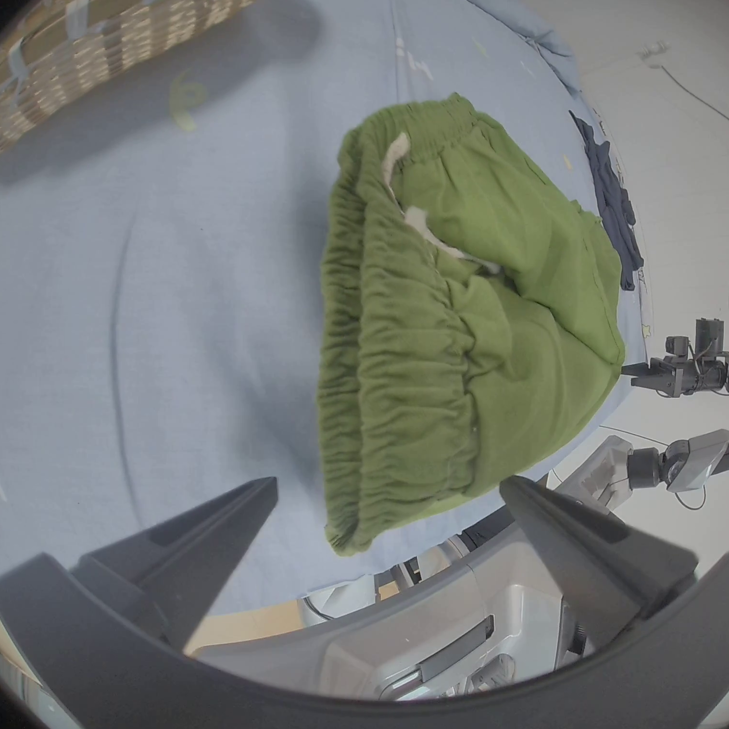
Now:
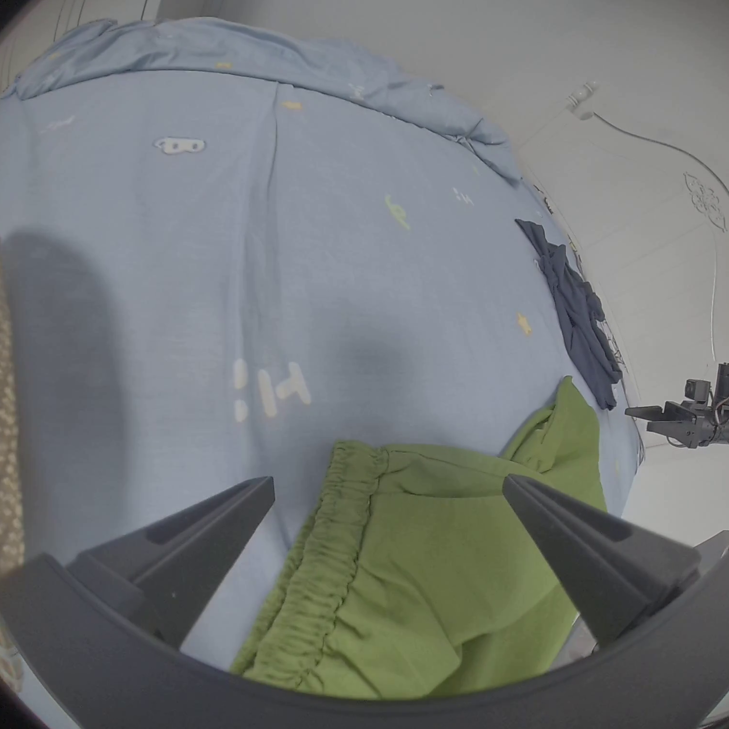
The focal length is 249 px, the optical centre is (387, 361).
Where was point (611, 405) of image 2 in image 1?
[629, 286]
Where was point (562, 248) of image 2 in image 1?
[606, 148]
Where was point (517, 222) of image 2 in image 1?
[571, 114]
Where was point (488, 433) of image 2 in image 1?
hidden
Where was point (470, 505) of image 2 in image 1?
[534, 176]
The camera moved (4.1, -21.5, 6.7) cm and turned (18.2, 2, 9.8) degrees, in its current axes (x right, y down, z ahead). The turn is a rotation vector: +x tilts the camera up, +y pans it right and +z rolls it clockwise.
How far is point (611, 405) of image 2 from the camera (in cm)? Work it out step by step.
Same point in image 1: (629, 286)
Lens distortion: too large to triangulate
Estimated depth: about 40.7 cm
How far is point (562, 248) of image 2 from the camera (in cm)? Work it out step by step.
Same point in image 1: (606, 148)
Lens distortion: too large to triangulate
Estimated depth: about 45.9 cm
